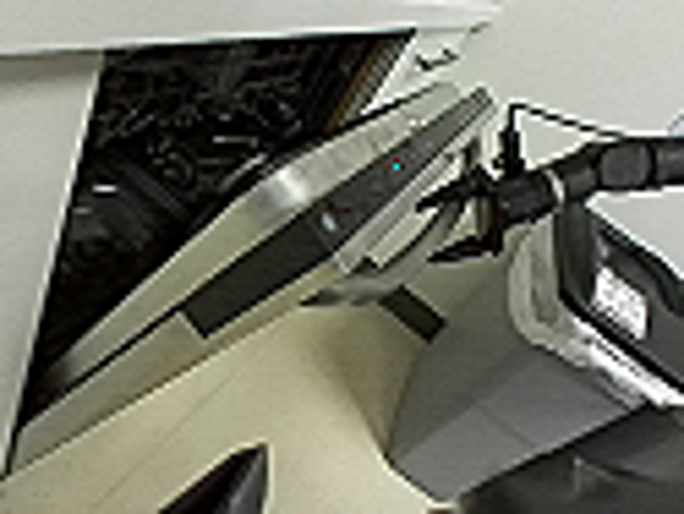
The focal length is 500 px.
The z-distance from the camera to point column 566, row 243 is 96.3 cm.
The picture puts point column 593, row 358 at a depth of 80.8 cm.
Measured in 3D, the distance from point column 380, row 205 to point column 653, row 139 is 41.1 cm.
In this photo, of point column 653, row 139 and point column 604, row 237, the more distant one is point column 604, row 237.
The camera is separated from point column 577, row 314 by 81.8 cm.
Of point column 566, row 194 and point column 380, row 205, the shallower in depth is point column 380, row 205.
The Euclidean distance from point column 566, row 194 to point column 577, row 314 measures 30.1 cm.
